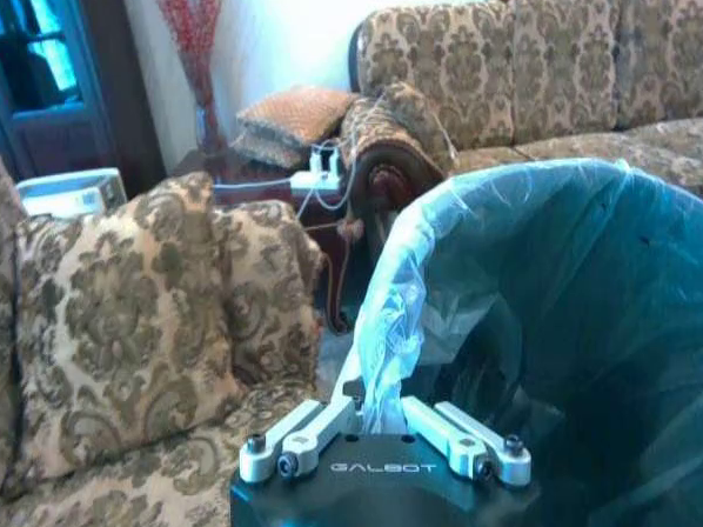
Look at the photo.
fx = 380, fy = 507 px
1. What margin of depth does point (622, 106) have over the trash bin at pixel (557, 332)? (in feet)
Roughly 5.2 ft.
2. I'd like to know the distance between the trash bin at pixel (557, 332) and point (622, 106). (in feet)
Roughly 6.8 ft.
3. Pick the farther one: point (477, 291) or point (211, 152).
Point (211, 152).
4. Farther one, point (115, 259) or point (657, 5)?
Point (657, 5).
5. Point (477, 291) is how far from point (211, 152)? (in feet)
Roughly 6.3 ft.
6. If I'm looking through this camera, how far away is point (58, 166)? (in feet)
Roughly 5.7 ft.
